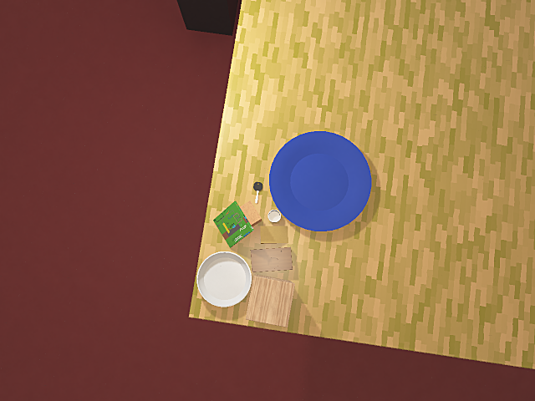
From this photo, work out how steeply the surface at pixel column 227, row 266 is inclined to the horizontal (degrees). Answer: 0
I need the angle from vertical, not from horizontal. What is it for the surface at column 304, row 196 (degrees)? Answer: 90
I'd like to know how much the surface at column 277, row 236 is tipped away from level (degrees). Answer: 20
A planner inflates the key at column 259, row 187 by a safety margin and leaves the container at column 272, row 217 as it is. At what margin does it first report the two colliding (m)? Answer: 0.04
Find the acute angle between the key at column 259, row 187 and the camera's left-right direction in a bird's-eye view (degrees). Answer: 84
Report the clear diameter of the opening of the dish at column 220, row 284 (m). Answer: 0.13
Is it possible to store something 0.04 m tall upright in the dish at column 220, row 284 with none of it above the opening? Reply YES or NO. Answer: NO.
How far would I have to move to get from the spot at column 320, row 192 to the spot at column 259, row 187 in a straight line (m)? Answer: 0.16
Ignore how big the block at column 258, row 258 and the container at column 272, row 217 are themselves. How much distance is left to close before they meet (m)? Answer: 0.07
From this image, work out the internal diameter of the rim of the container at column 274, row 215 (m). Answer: 0.03
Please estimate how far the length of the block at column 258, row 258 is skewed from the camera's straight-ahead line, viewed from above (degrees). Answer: 86
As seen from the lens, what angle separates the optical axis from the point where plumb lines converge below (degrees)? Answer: 9
